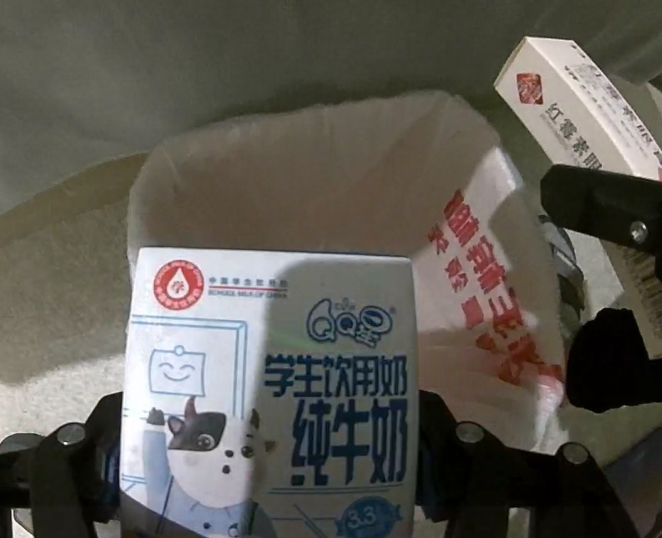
[request] distance camera the spot at (267, 236)
(Unit: centimetres) Reply in plain English.
[reply] Approximately 32.4 centimetres.
[request] Check which of the spot at (582, 149) and the spot at (279, 470) is farther from the camera. Reply in plain English.
[reply] The spot at (582, 149) sits farther back.
[request] Give me the range from the camera to the spot at (302, 79). (Unit: centimetres) Reply in plain English.
[reply] Approximately 18.4 centimetres.
[request] For my depth test, please say which of the spot at (551, 361) and the spot at (307, 240) is the farther object. Reply in plain English.
[reply] The spot at (307, 240), I'd say.
[request] Let me know the depth of the spot at (546, 280). (Unit: centimetres) Reply in plain English.
[reply] It's roughly 21.3 centimetres from the lens.
[request] Report the point-to-point distance between the spot at (267, 236) and the spot at (307, 240). (Unit: centimetres) Reply in plain English.
[reply] Approximately 5.3 centimetres.
